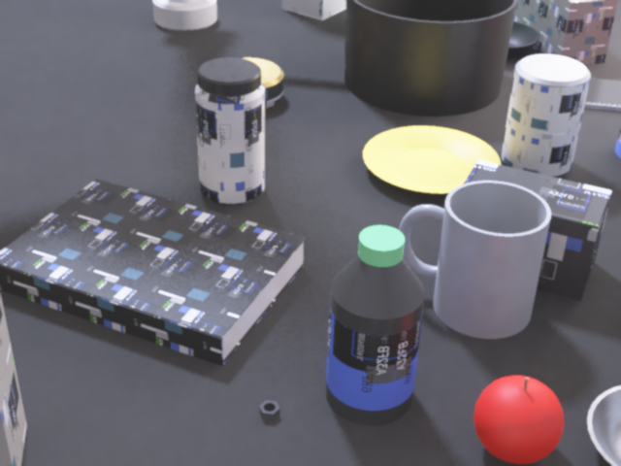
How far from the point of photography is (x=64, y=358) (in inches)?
28.12

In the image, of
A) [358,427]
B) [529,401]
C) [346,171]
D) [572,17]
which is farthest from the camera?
[572,17]

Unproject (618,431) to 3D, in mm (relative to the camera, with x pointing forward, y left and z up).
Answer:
(659, -219, -141)

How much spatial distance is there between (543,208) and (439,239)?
15.0cm

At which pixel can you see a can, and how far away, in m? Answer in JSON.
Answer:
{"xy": [545, 114], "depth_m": 0.919}

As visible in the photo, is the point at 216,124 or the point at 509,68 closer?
the point at 216,124

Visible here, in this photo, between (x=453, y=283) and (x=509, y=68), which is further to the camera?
(x=509, y=68)

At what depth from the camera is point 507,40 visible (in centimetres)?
108.2

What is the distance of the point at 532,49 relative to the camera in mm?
1256

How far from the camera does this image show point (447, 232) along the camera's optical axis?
2.378 feet

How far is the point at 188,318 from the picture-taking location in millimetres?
714

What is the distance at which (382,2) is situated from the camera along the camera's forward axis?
3.890 feet

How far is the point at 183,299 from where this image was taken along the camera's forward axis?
734 millimetres

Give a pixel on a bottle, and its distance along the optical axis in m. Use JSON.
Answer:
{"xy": [374, 331], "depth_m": 0.615}

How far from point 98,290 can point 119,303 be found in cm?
2.5

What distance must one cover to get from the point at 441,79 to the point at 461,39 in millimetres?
51

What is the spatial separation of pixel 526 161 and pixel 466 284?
0.273 metres

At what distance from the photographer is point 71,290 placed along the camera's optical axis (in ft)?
2.440

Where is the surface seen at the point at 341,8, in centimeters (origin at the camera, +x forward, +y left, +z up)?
(135.2, -4.4, 32.7)
